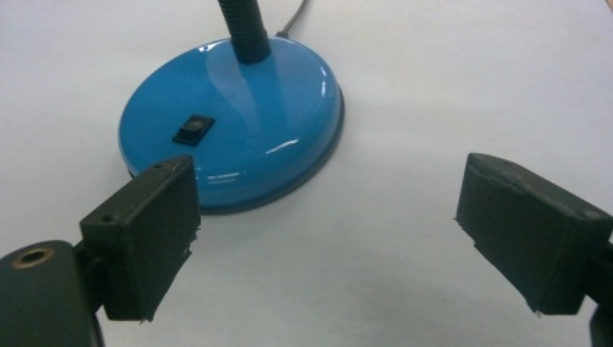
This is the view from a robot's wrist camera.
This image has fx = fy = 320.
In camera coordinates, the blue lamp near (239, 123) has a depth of 174 mm.
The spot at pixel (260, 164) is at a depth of 160 mm.
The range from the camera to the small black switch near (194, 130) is 170 mm.
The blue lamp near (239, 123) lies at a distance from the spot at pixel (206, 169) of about 33 mm.
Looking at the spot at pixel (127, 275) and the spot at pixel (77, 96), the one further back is the spot at pixel (77, 96).
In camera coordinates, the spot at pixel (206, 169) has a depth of 159 mm.
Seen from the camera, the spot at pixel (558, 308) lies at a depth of 69 mm.
